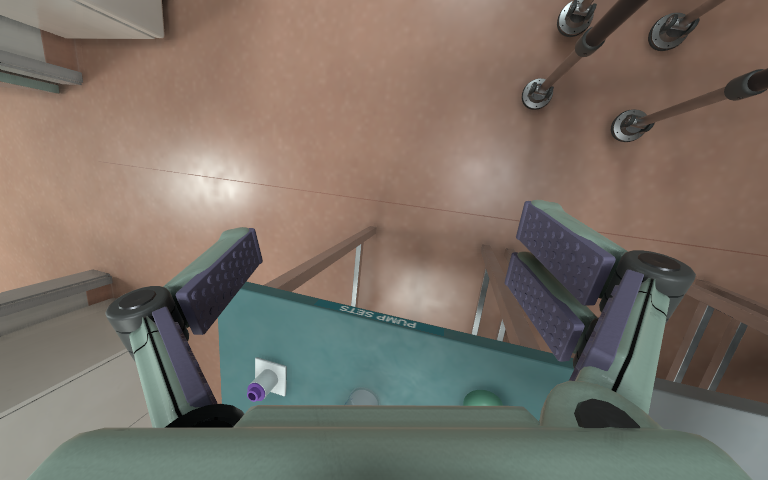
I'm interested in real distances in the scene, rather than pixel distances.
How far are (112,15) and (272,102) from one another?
0.630 m

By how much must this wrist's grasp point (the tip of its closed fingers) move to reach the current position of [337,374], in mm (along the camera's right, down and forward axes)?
(-75, 212, 306)

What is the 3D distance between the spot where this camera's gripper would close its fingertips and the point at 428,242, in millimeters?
1054

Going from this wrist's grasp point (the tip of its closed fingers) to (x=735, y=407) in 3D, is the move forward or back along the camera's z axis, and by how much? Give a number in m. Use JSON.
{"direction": "forward", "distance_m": 0.178}

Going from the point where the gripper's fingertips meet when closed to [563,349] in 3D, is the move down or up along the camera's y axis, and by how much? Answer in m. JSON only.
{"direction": "down", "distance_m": 0.036}

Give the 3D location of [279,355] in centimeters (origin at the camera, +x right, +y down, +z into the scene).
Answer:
(-17.5, 19.4, 45.9)

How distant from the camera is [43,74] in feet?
4.330

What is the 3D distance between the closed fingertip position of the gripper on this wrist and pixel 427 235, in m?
1.048

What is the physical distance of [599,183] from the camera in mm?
967

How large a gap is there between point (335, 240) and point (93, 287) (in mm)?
1587

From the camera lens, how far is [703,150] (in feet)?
2.876

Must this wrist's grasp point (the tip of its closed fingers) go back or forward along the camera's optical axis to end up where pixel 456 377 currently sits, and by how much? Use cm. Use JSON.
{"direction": "forward", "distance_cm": 25.4}

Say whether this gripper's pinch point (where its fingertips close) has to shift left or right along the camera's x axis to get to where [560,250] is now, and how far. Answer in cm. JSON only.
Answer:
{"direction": "right", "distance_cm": 6.1}

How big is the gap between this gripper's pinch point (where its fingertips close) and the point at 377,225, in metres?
1.081

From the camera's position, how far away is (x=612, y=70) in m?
0.891

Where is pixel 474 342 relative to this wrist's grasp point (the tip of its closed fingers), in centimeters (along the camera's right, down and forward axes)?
(12.3, 13.8, 24.5)

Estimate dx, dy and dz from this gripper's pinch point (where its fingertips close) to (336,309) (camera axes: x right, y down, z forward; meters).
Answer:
(-0.074, 0.104, 0.288)

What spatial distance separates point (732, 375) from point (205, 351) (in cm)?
244.4

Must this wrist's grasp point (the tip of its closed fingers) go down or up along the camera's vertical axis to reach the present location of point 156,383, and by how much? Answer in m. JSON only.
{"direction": "down", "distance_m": 0.030}

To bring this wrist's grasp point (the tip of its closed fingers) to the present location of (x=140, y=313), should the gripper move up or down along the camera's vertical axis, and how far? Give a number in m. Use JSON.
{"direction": "down", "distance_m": 0.018}
